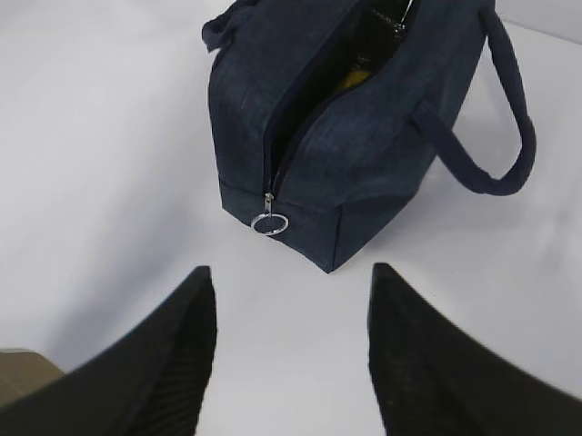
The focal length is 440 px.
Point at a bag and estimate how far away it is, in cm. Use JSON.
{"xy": [382, 136], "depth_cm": 26.8}
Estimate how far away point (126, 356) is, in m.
0.076
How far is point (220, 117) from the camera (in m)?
0.295
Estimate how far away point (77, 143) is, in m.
0.508
